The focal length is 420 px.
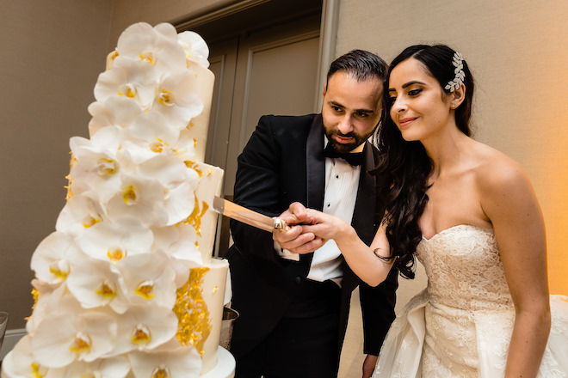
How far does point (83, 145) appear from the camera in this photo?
0.66 meters

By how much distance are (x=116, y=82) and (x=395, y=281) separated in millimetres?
1303

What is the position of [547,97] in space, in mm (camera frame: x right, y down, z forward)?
(1072, -373, 1726)

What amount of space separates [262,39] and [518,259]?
259 centimetres

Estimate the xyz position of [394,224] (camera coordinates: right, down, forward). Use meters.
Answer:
(0.38, 0.12, 1.44)

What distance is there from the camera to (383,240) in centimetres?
149

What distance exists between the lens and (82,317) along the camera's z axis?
2.03 feet

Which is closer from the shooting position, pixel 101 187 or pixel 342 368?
pixel 101 187

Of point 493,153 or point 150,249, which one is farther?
point 493,153

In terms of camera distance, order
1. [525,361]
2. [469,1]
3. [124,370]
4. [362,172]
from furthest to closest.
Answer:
[469,1] > [362,172] > [525,361] > [124,370]

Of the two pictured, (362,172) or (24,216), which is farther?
(24,216)

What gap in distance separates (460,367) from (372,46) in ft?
5.46

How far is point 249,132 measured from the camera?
330 cm

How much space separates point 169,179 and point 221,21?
9.46ft

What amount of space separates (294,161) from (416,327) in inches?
27.8

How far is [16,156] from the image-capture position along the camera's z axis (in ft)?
11.7

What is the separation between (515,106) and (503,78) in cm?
14

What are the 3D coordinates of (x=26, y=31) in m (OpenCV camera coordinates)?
(-2.17, -1.33, 3.57)

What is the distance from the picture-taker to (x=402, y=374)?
1.33 m

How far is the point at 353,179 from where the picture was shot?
5.44ft

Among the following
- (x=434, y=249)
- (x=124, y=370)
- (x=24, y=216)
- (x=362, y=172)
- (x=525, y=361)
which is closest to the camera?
(x=124, y=370)

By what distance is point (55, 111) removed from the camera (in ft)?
12.4

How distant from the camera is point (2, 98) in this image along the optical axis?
3461mm
